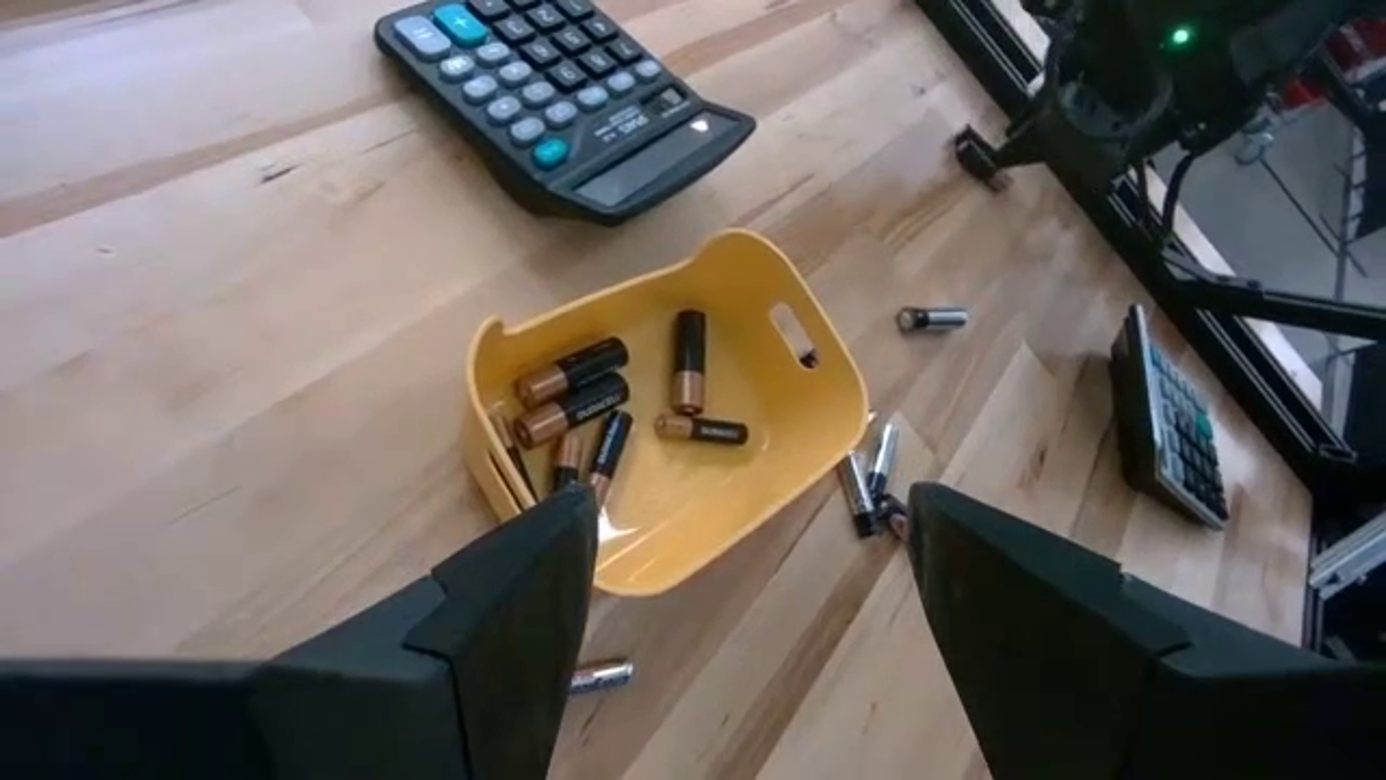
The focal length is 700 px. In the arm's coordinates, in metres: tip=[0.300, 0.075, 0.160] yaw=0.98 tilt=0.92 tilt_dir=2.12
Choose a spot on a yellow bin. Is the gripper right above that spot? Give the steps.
Yellow bin: at (696, 497)
Going straight down, the gripper lands at: (494, 644)
Gap right in the picture ≈ 0.080 m
Gap up in the picture ≈ 0.066 m
Picture right, in the arm's axes = (cos(yaw), sin(yaw)) = (cos(0.98), sin(0.98)) = (0.557, 0.830)
Picture up, in the arm's axes = (-sin(yaw), cos(yaw)) = (-0.830, 0.557)
Move = gap right × picture right + gap up × picture up = 0.080 × (0.557, 0.830) + 0.066 × (-0.830, 0.557) = (-0.010, 0.103) m
New position = tip + move = (0.300, 0.075) + (-0.010, 0.103) = (0.290, 0.178) m
Distance to move = √((-0.010)² + 0.103²) = 0.103 m
Lined up (within 0.02 m)? 0.103 ≥ 0.02, so no
